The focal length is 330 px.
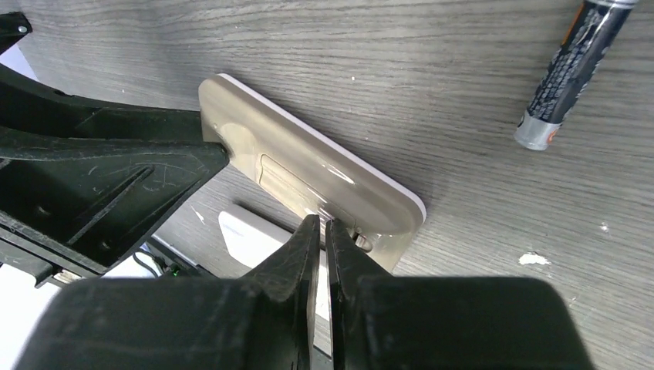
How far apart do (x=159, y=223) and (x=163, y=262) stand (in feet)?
1.115

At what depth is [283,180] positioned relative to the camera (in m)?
0.160

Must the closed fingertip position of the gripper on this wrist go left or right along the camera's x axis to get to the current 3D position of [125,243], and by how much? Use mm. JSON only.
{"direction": "left", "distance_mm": 100}

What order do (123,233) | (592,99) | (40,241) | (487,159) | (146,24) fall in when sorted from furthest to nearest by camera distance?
(146,24)
(123,233)
(40,241)
(487,159)
(592,99)

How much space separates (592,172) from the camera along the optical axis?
0.320 ft

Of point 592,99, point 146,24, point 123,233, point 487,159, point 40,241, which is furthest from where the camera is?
point 146,24

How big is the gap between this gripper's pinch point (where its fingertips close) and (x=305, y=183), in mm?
19

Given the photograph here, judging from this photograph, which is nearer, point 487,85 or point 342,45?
point 487,85

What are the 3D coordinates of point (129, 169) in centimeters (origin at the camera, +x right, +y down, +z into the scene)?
(-9.2, -0.7, 15.2)

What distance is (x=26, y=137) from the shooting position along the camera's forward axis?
13.2cm

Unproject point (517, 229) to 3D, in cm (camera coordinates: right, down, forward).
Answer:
(6.9, 1.6, 12.2)

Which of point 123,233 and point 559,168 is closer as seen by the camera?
point 559,168

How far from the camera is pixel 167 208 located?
0.170 m

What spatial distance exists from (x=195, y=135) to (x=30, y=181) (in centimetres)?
8.0

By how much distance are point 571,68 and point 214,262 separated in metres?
0.356

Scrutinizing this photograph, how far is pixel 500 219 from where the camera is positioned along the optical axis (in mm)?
124

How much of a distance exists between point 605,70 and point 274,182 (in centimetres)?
12.9

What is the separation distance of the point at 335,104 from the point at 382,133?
0.025m

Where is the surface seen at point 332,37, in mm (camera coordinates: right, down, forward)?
(1, -58, 129)

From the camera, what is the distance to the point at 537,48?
9.1cm

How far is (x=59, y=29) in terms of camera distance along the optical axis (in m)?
0.300

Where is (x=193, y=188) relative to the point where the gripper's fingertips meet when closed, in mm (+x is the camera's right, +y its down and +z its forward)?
(-67, -16, 21)

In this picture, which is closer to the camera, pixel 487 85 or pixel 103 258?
pixel 487 85

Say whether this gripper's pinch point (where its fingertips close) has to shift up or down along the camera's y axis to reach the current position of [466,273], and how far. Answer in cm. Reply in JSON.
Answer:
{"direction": "down", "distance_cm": 2.2}

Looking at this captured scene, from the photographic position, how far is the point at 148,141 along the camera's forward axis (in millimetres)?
154

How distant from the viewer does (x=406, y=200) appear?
134 mm

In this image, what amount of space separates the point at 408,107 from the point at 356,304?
0.322 feet
